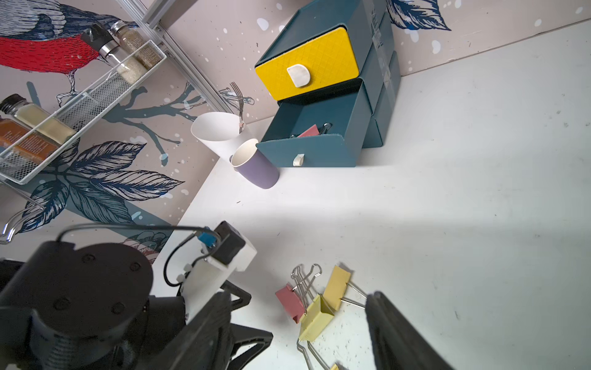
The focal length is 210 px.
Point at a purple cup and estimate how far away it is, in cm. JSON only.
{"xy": [251, 163], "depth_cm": 46.2}
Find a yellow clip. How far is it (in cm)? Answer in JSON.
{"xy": [319, 316], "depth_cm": 26.9}
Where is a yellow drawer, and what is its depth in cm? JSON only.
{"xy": [327, 55], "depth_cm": 31.1}
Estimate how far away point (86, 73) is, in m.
0.561
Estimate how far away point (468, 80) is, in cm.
40.7
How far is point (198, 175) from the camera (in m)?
0.798
